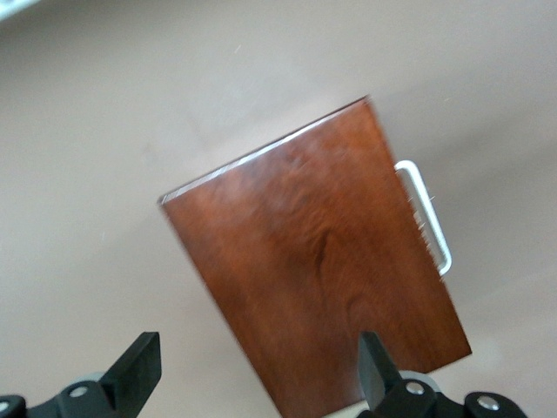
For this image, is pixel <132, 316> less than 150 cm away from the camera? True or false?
true
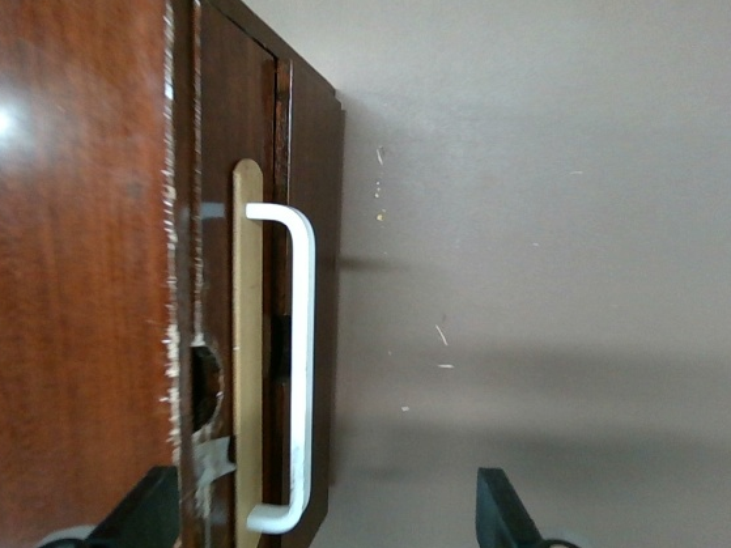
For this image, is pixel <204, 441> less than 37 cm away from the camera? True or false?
true
